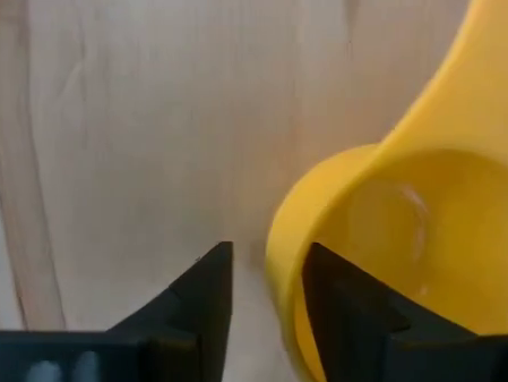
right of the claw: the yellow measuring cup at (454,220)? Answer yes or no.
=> Yes
